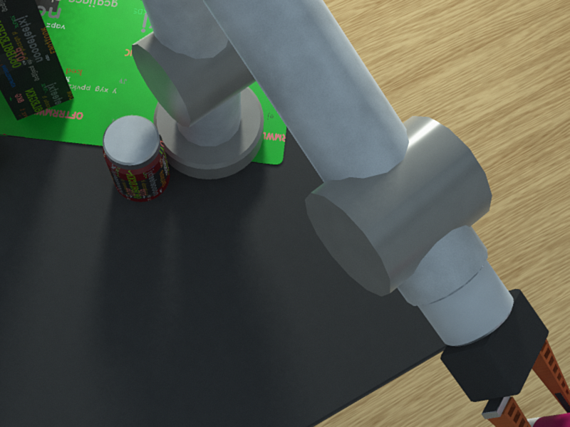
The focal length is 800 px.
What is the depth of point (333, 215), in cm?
59.0
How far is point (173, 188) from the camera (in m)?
0.93
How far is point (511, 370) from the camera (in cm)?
60.7
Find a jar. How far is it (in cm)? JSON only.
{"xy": [136, 158], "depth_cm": 83.1}
